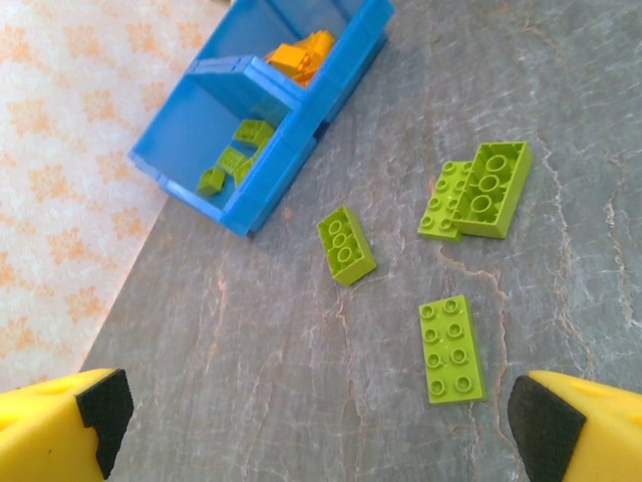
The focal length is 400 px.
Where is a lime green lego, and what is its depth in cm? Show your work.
Position in the image: (453, 369)
Opposite edges: (446, 299), (458, 401)
Size in the image = √((458 - 446)² + (401 - 299)²) = 103 px
Actual size ≈ 6.2 cm
Distance from the camera = focal length · actual size / size in the image = 400 · 6.2 / 103 = 24.1 cm
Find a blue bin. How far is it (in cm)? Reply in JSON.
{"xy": [228, 85], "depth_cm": 47.6}
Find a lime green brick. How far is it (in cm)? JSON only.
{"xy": [213, 180], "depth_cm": 54.5}
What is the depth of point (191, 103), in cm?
56.2
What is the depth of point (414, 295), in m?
0.28
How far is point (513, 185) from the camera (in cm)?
25.4
